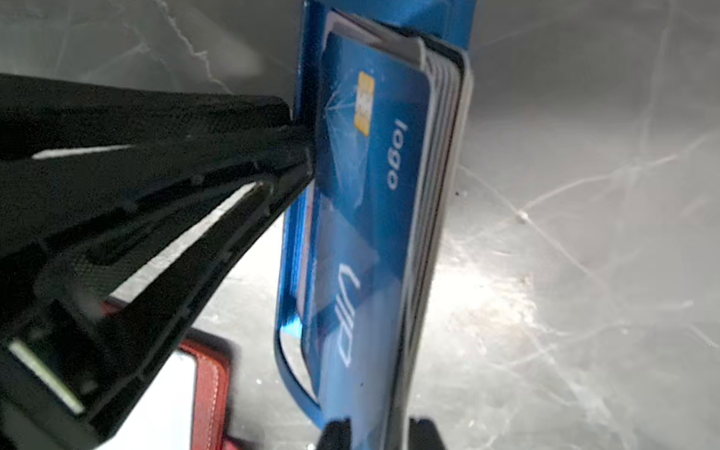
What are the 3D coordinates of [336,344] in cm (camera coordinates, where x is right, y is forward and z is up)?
(-0.5, 12.4, -2.5)

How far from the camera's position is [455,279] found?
16.2 centimetres

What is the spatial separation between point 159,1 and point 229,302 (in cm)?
10.0

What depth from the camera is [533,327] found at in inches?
6.33

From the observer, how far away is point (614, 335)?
0.155m

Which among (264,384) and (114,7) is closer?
(114,7)

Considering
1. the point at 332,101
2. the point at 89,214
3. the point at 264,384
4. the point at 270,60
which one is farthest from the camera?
the point at 264,384

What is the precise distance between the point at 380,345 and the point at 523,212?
0.066m

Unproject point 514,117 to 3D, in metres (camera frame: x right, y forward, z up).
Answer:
(0.043, 0.136, 0.028)

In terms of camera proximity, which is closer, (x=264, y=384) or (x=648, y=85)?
(x=648, y=85)

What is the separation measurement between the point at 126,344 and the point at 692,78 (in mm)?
144

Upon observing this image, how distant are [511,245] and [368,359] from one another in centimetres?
6.4

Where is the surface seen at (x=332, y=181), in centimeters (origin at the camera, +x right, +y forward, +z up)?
(-0.6, 11.8, 1.0)

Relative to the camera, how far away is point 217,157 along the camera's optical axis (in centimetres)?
10.8

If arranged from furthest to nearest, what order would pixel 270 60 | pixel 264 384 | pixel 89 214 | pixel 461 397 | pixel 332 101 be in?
pixel 264 384 > pixel 461 397 > pixel 270 60 > pixel 332 101 > pixel 89 214

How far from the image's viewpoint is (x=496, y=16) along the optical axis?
126mm

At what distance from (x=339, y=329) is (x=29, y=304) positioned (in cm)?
6.1

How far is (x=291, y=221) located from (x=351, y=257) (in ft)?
0.137

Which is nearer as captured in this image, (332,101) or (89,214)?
(89,214)

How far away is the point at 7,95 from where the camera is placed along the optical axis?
108 mm

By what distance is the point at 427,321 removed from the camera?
17.1cm

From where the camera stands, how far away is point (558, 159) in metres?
0.138

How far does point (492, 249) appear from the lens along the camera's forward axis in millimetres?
154
